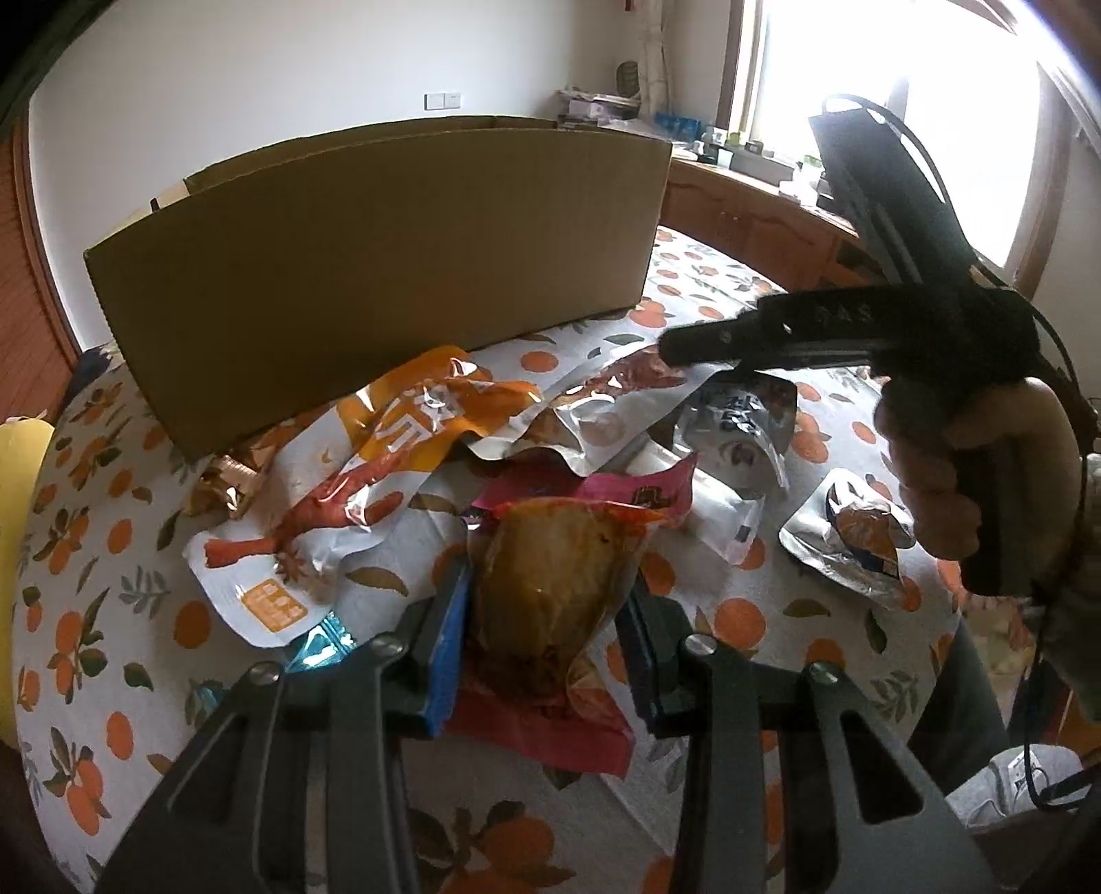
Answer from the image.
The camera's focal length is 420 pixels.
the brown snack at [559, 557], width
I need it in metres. 0.033 metres.
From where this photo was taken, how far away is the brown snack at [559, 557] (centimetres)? 10.1 centimetres.
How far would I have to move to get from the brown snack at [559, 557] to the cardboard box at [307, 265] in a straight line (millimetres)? 149 millimetres.
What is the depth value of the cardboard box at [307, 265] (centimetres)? 14.0 centimetres.
